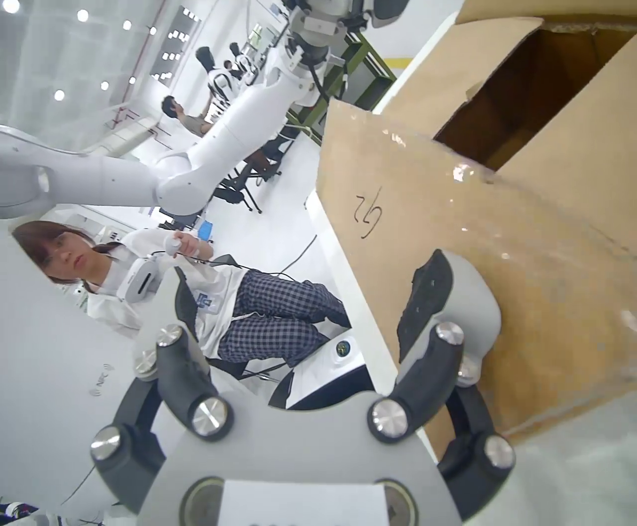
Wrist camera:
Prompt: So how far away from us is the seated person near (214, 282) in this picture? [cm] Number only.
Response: 94.0

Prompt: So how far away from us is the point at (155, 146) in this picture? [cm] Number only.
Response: 520.9

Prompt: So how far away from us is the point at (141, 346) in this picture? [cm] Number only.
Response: 8.0

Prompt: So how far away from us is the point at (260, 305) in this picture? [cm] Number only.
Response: 90.2

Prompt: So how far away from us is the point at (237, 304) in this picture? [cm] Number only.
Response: 91.2

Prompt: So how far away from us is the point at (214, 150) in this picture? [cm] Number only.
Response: 43.6

